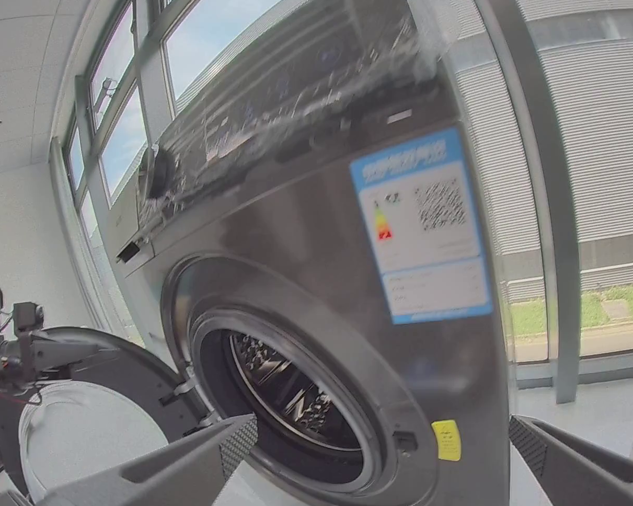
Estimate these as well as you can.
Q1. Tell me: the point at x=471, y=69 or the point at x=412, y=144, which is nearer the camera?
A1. the point at x=412, y=144

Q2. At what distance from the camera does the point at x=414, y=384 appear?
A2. roughly 183mm

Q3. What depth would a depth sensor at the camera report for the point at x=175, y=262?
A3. roughly 327mm

